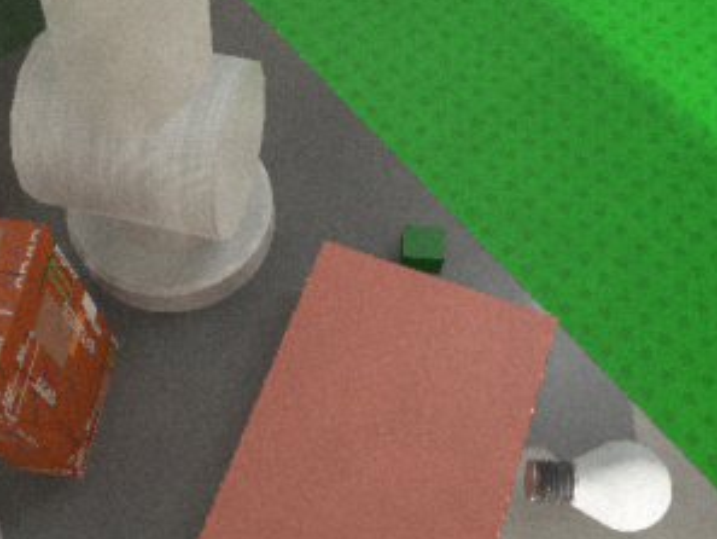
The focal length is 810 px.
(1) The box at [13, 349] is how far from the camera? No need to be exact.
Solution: 373 mm
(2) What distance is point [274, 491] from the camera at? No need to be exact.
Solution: 446 mm
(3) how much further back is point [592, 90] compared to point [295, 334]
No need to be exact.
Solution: 1132 mm
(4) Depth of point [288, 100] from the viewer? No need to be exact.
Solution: 634 mm
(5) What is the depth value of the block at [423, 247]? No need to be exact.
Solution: 556 mm
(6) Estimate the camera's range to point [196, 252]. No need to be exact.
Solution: 533 mm
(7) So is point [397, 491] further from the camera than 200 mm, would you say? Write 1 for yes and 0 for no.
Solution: 1
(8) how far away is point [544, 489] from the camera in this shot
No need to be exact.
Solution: 479 mm
